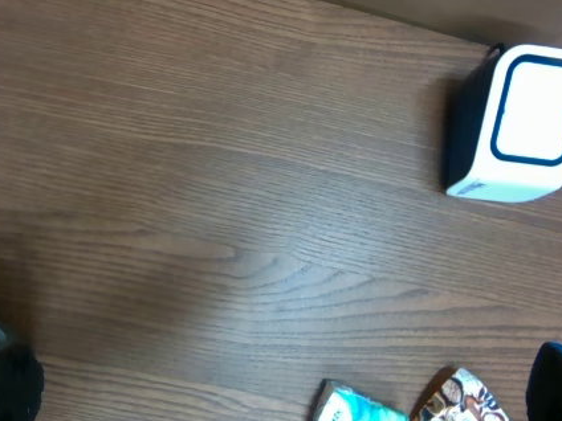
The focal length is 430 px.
- Depth of the point at (x=60, y=148) from the viewer in mm?
- ~374 mm.
- Depth estimate for the point at (x=195, y=111), please. Give it in mm.
- ~396 mm.
- distance camera the point at (x=522, y=146)
Give it in mm.
- ~367 mm.
- Depth of the point at (x=12, y=408) from the viewer in mm?
- ~82 mm.
- Which is the more distant of the point at (x=550, y=73) and the point at (x=464, y=303)?
- The point at (x=464, y=303).
- I want to know how far the point at (x=227, y=399) is from the camera. Give it in mm.
- ~373 mm.
